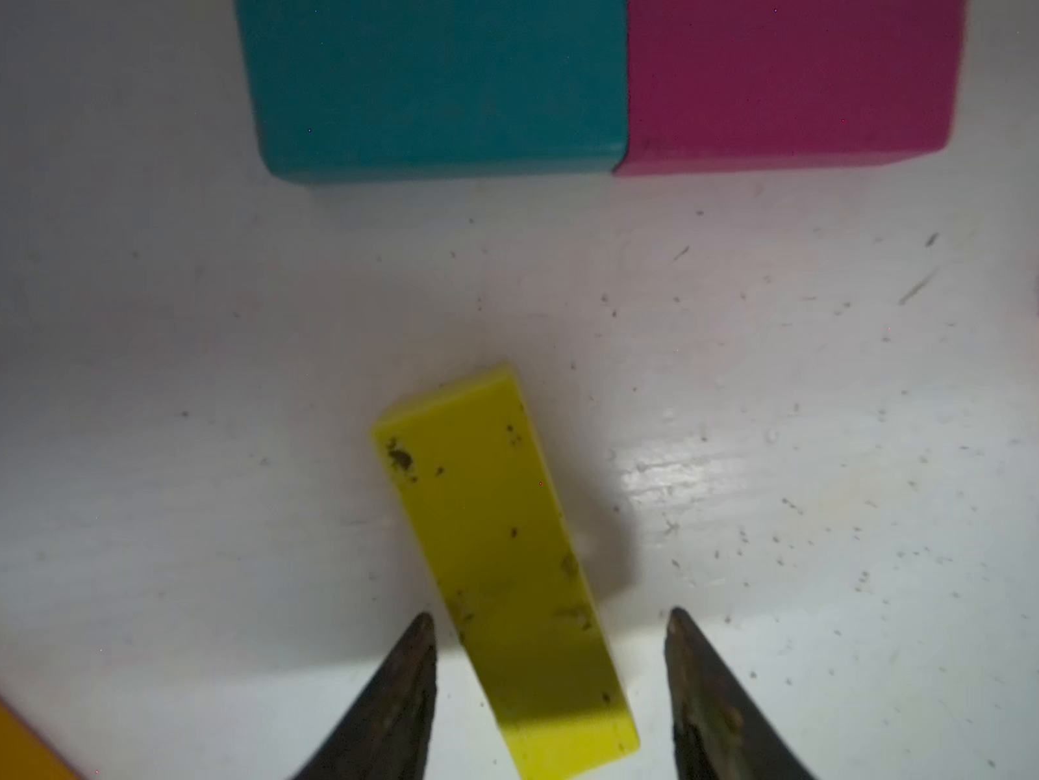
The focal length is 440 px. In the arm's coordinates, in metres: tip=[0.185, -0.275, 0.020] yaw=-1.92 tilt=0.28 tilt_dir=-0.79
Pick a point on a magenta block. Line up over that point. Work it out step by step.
Magenta block: pixel (762, 82)
Spot straight below the gripper: (546, 629)
Error right in the image ≈ 0.036 m
Error up in the image ≈ 0.099 m
Image right, in the arm's axes = (cos(yaw), sin(yaw)) = (cos(-1.92), sin(-1.92)) = (-0.342, -0.940)
Image up, in the arm's axes = (-sin(yaw), cos(yaw)) = (0.940, -0.342)
Move = error right × image right + error up × image up = 0.036 × (-0.342, -0.940) + 0.099 × (0.940, -0.342) = (0.081, -0.068) m
Goal = tip + move = (0.185, -0.275) + (0.081, -0.068) = (0.266, -0.343) m
Length of the move = √(0.081² + (-0.068)²) = 0.106 m
Lined up before the move (within 0.02 m)? 0.106 ≥ 0.02, so no
